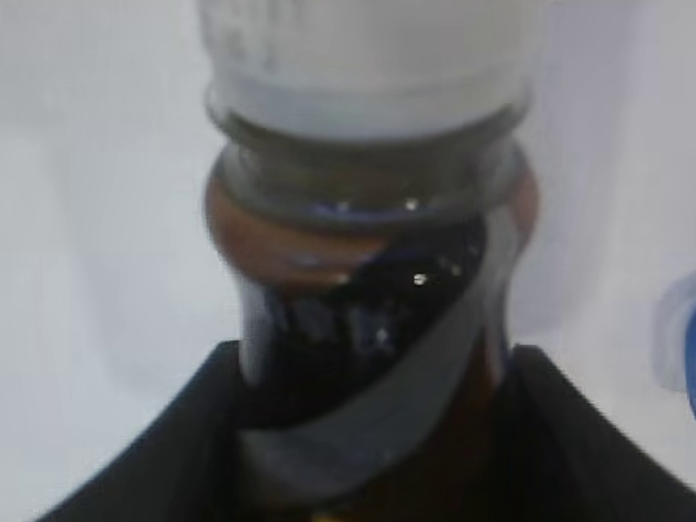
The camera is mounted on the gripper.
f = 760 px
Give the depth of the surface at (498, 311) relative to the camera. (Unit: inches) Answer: Depth: 8 inches.
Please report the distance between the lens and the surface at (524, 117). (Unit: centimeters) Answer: Around 18 centimeters.
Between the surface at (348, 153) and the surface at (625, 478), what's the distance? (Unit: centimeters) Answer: 12 centimeters
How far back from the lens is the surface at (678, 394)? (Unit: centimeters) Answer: It's about 22 centimeters away.
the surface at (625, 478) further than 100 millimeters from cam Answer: No
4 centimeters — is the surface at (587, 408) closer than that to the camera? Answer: No
